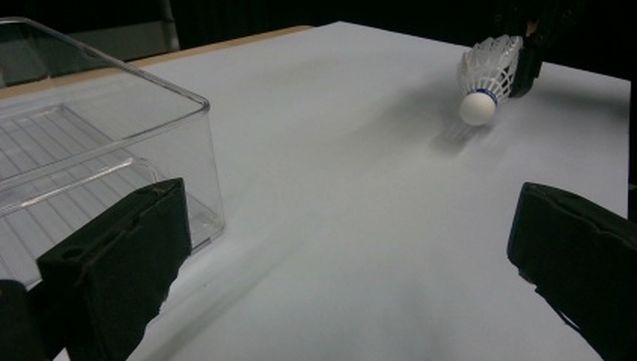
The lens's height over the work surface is 5.6 inches.
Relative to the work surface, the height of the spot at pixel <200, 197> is 1.3 inches.
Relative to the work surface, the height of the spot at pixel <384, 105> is 0.0 inches.
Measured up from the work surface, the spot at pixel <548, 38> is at 3.4 inches.
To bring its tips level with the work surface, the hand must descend 2.7 inches.
